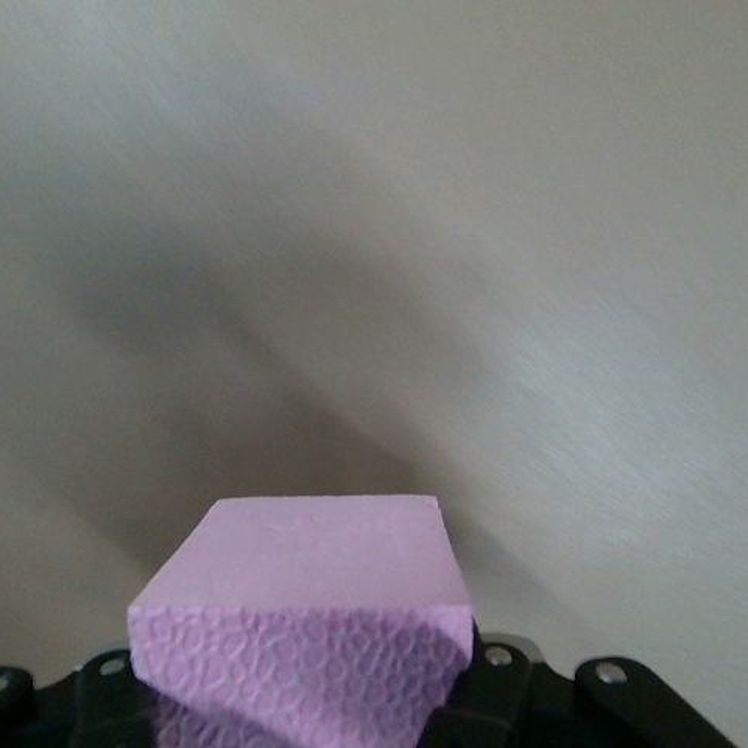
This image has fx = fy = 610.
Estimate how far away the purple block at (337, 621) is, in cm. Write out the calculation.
True size: about 6.0 cm
Opposite edges: (128, 621), (471, 621)
Apparent size = 471 - 128 = 343 px
Depth = focal length * true size / apparent size = 610 * 6.0 / 343 = 10.7 cm
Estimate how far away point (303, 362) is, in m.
0.18
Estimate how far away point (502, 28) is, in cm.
16.9
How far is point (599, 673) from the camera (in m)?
0.11
